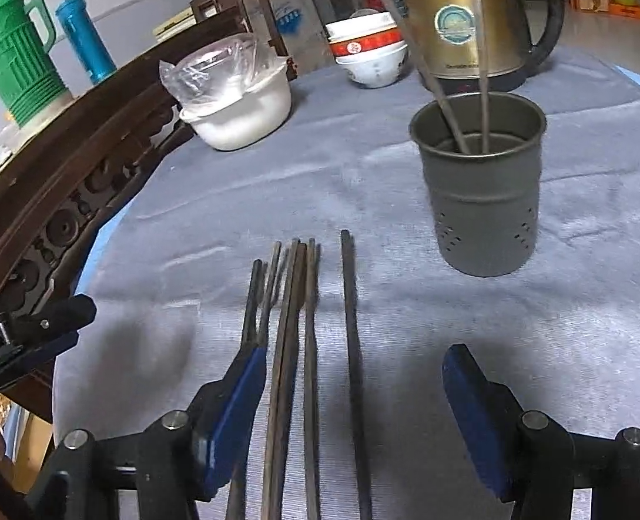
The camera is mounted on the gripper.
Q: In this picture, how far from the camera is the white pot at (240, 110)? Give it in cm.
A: That's 46.7cm.
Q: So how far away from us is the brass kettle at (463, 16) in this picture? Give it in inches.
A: About 13.0in.
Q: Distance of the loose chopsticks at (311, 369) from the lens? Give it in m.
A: About 0.232m from the camera.
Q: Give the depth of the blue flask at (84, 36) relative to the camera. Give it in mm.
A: 533mm, roughly.
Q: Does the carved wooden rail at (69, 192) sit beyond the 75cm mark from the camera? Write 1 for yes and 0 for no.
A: 0
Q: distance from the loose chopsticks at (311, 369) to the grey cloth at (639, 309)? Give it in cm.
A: Estimated: 22.5cm.
